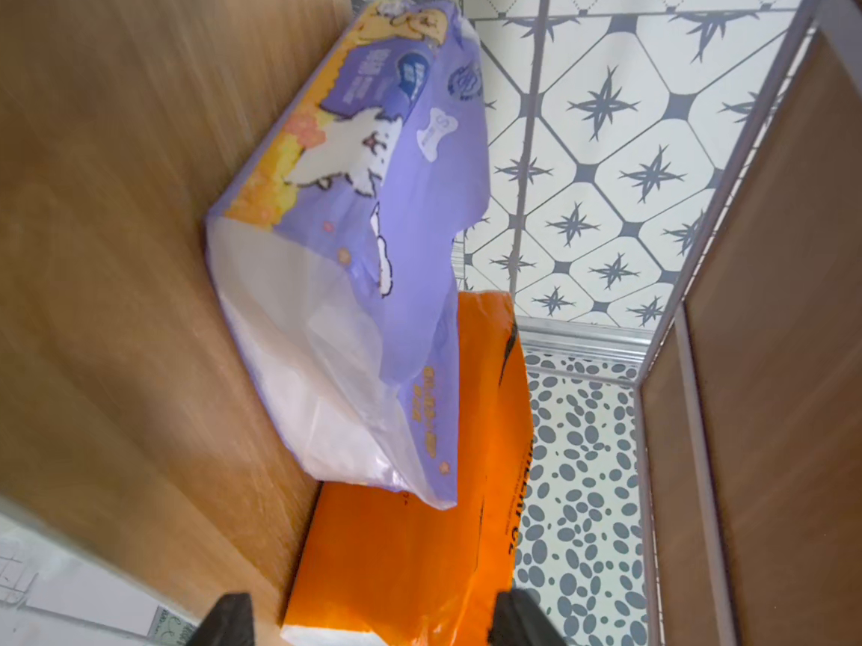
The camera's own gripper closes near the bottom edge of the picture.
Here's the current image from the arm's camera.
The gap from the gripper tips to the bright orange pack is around 0.080m.
